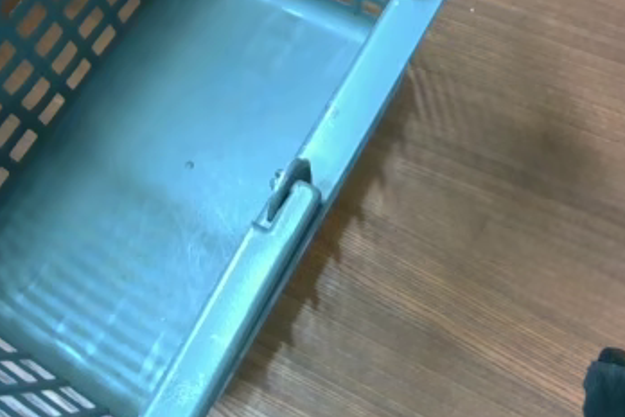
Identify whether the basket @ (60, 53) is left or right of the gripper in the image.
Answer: Left
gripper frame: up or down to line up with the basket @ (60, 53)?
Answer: Down
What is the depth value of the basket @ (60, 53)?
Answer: About 45.1 centimeters
